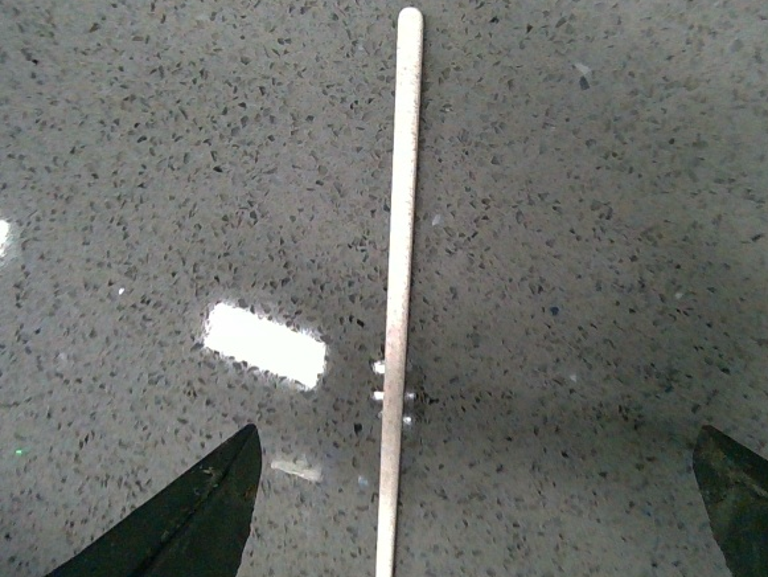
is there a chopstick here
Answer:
yes
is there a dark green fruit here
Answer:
no
